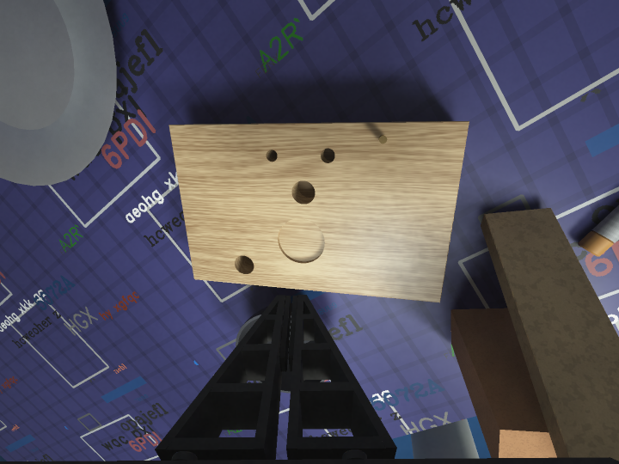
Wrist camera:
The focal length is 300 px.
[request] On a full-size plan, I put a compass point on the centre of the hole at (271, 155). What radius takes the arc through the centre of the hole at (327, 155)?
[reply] 0.039 m
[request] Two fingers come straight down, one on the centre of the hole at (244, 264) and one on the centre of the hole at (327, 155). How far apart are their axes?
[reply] 0.110 m
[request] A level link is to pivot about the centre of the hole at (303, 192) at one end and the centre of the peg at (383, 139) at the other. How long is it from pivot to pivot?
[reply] 0.064 m
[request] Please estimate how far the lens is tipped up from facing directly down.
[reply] 23 degrees
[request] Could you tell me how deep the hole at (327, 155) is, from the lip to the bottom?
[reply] 0.014 m
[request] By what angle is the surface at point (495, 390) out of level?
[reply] 90 degrees
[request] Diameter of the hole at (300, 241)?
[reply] 0.036 m
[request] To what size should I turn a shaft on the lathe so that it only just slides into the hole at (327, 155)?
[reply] 0.010 m
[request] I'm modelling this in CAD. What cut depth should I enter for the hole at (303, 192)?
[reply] 0.021 m
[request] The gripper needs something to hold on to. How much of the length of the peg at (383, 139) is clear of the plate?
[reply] 0.011 m
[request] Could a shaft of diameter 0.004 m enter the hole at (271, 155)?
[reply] yes
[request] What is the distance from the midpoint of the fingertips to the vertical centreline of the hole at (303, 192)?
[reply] 0.029 m
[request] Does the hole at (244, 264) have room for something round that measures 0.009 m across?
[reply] yes
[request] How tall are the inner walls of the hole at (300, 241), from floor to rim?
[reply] 0.003 m
